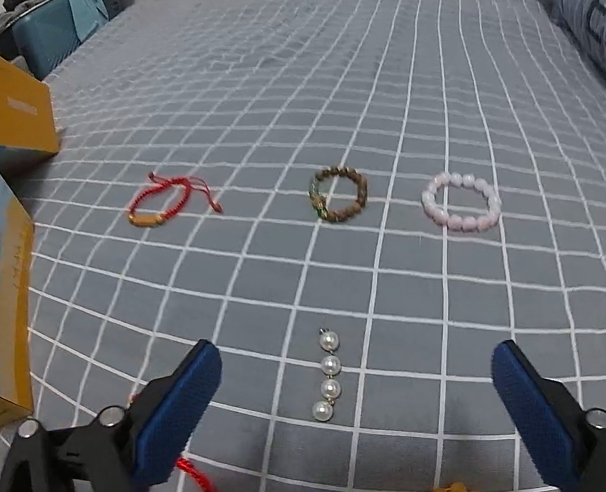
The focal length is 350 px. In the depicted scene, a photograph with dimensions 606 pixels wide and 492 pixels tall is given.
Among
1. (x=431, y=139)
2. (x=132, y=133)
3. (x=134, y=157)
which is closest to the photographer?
(x=431, y=139)

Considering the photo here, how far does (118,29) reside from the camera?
0.839 m

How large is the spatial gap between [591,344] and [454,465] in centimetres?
13.4

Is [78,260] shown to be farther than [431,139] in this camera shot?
No

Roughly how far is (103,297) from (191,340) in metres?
0.097

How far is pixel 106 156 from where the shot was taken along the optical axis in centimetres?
39.2

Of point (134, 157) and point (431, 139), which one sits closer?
point (431, 139)

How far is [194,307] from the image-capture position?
239mm

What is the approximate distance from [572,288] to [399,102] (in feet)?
1.010

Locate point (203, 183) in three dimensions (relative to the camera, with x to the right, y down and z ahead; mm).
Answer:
(-98, -60, 325)

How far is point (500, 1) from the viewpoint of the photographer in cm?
64.5

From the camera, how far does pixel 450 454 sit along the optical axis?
158 mm

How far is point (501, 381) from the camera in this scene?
0.095 meters

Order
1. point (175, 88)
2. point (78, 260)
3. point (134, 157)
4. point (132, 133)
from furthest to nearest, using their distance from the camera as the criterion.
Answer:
1. point (175, 88)
2. point (132, 133)
3. point (134, 157)
4. point (78, 260)

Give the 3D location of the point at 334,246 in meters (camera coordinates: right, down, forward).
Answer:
(0.024, 0.000, 0.258)

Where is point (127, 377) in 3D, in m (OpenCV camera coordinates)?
(-0.128, 0.090, 0.209)

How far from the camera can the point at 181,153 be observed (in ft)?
1.208

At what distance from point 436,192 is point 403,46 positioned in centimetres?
41.5

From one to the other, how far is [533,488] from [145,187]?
415mm

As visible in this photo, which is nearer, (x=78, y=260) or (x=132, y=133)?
(x=78, y=260)

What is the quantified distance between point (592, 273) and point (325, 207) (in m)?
0.233

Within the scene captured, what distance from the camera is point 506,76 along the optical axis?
45.3 centimetres

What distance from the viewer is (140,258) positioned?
27.1cm
